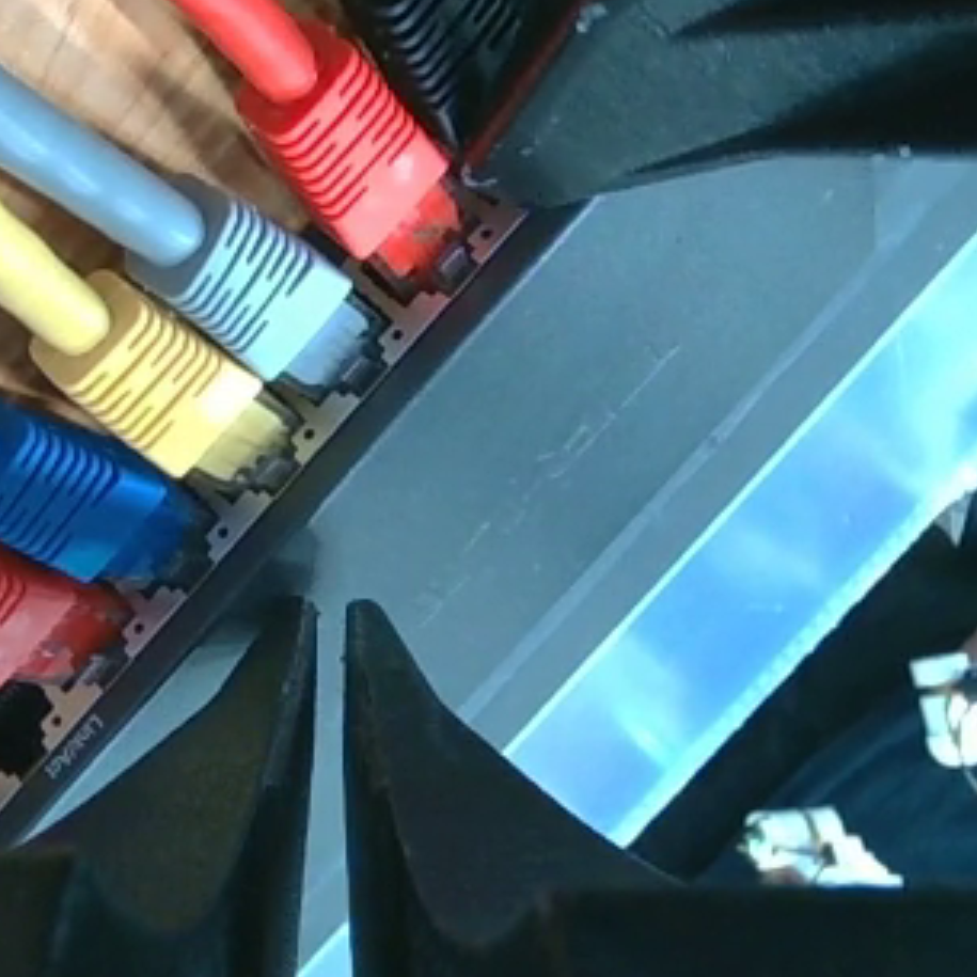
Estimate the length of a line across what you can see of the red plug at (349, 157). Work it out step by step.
True span ≈ 1.3 cm
Endpoints: (300, 196), (406, 113)
Span in pixels = √((406 - 300)² + (196 - 113)²) = 135 px
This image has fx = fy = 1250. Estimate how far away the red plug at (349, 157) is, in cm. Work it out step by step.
Depth = focal length × true span / span in pixels = 1250 × 1.3 / 135 = 12.0 cm
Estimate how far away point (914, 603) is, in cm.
93.5
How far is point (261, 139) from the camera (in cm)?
11.1
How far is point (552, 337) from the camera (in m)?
0.147
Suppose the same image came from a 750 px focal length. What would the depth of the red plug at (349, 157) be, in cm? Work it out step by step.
Depth = focal length × true span / span in pixels = 750 × 1.3 / 135 = 7.2 cm
